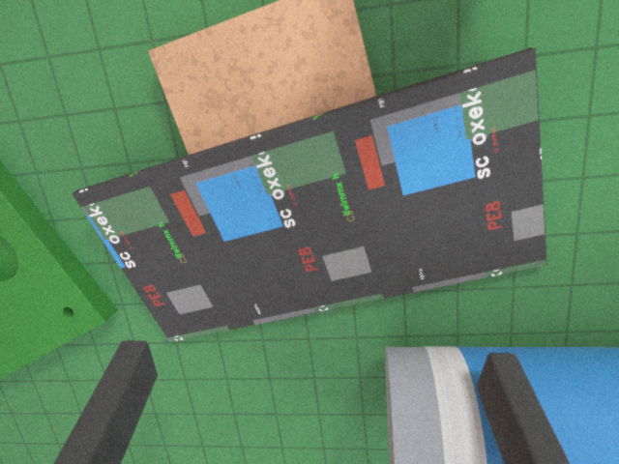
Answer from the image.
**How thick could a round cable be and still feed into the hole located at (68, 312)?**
0.005 m

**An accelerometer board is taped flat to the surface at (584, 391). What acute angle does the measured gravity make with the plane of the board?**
19 degrees

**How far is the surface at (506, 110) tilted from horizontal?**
11 degrees

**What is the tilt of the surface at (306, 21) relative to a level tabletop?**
0 degrees

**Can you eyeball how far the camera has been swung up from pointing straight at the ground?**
21 degrees

